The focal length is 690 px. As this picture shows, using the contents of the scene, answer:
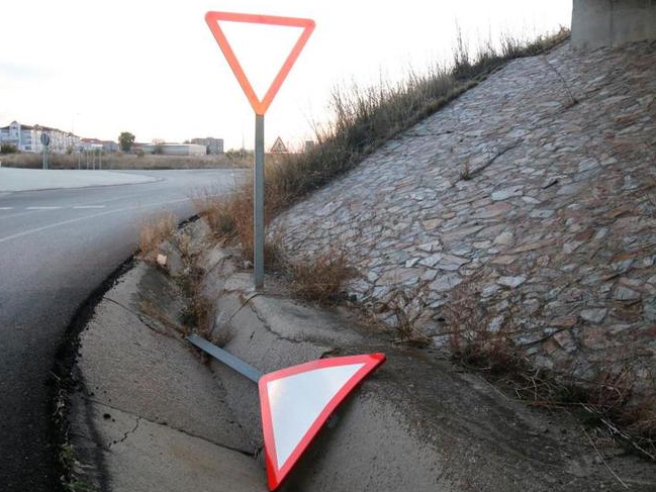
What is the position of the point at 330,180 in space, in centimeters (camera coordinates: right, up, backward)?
(3, 95, -994)

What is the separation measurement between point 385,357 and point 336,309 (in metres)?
1.63

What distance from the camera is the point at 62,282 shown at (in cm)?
681

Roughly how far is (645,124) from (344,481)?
5520mm

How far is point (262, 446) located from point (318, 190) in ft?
18.5

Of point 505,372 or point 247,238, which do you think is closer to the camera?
point 505,372

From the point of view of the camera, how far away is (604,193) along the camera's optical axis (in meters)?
5.96

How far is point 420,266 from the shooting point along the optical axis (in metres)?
6.00

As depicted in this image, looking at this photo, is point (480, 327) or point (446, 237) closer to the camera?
point (480, 327)

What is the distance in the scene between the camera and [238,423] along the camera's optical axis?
476 centimetres

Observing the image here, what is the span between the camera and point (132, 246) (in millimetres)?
9197

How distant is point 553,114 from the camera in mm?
8916

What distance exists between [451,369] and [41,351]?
283cm

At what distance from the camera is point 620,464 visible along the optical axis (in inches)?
130

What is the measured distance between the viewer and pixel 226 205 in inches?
377

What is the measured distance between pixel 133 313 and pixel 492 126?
5814 millimetres

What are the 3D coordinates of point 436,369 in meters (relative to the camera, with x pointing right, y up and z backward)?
(0.70, -0.79, -4.42)

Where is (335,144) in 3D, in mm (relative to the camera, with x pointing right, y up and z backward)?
(111, 1596, -10831)

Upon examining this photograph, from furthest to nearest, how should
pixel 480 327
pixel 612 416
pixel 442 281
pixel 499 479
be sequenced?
pixel 442 281 > pixel 480 327 > pixel 612 416 > pixel 499 479

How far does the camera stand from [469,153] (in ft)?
28.6

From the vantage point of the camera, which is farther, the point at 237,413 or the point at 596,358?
the point at 237,413

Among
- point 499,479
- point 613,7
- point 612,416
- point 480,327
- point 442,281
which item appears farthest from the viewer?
point 613,7

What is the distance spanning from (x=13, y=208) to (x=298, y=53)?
417 inches
